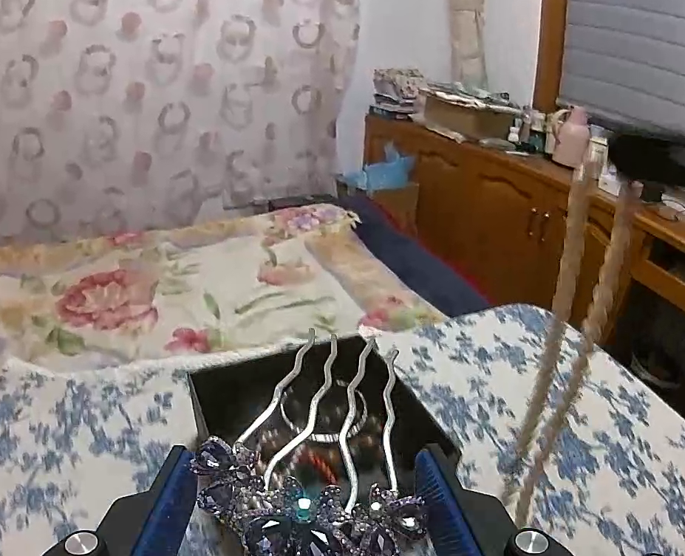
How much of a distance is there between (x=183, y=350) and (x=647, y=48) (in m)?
1.940

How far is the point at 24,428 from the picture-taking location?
0.278 meters

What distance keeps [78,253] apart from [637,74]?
2106mm

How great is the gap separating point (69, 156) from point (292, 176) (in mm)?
1060

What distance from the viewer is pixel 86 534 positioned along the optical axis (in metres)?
0.065

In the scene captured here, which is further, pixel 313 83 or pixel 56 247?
pixel 313 83

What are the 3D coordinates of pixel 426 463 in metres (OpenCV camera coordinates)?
(0.022, 0.046, 0.107)

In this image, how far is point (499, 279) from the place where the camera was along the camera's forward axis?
5.523 ft

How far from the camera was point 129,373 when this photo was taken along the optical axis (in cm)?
71.5

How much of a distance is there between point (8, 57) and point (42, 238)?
84.0 centimetres

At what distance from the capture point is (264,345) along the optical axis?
86.3 centimetres

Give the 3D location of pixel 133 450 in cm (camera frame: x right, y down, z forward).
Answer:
(-14.8, 11.9, 28.1)

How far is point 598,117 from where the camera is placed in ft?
5.229

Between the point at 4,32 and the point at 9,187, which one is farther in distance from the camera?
the point at 9,187

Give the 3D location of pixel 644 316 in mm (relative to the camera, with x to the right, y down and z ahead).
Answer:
(1061, 95, 1335)

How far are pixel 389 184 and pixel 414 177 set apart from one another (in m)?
0.152

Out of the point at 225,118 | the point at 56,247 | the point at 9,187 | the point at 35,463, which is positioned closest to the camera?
the point at 35,463

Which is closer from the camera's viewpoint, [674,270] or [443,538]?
[443,538]

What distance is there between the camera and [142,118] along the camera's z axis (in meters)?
1.752

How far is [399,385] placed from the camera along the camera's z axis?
0.954ft

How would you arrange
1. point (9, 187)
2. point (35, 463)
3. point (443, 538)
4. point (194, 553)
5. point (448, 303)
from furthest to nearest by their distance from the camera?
point (9, 187), point (448, 303), point (35, 463), point (194, 553), point (443, 538)

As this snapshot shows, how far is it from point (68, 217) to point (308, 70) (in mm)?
1284

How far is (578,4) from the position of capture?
1.538 metres
